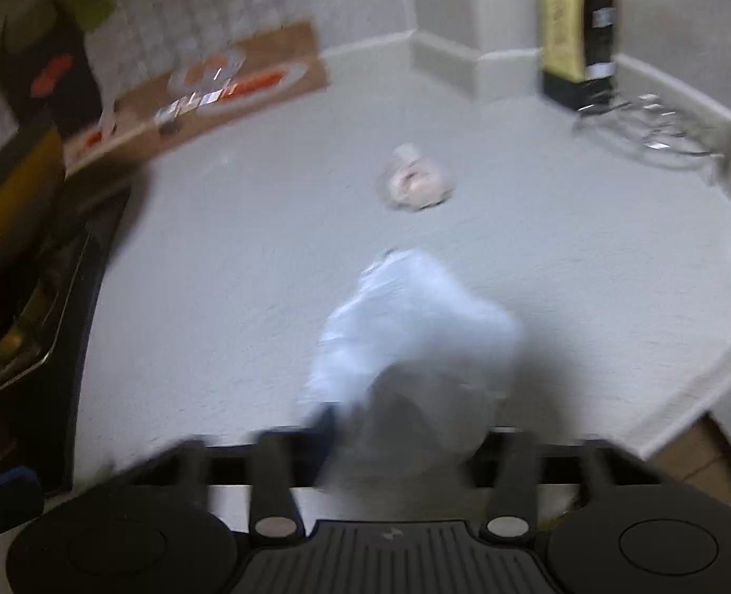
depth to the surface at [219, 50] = 452 mm
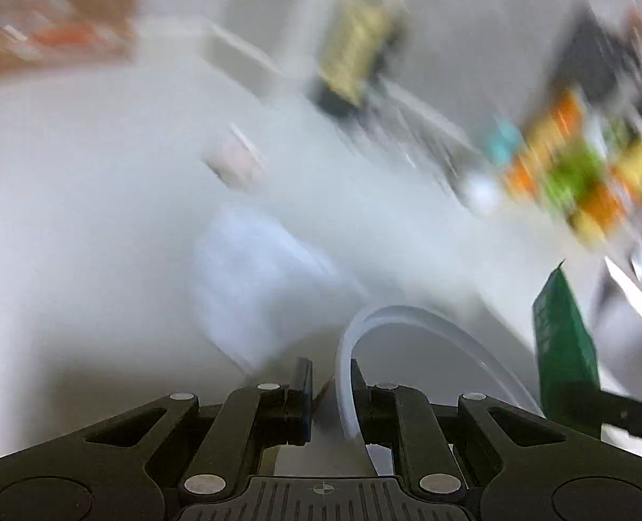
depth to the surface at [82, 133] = 362 mm
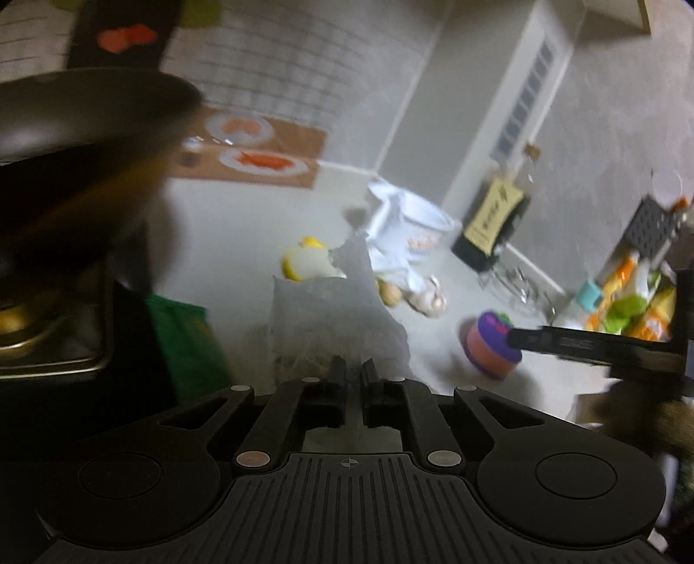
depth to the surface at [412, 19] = 455 mm
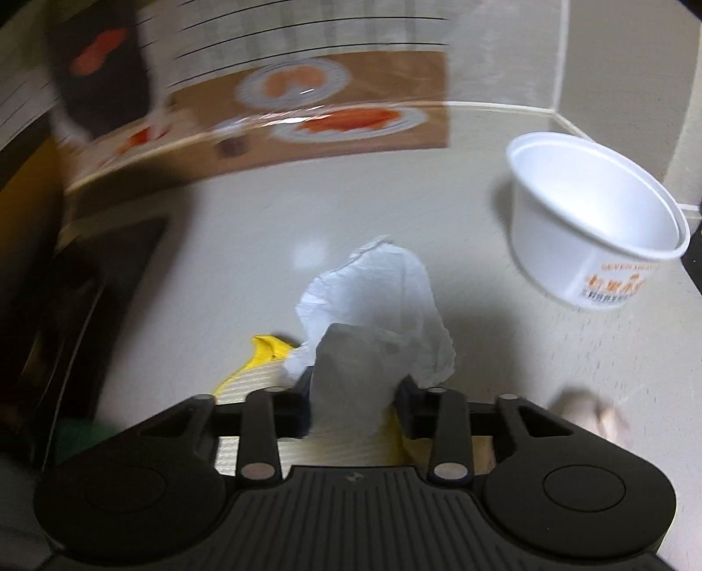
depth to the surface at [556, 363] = 172 mm
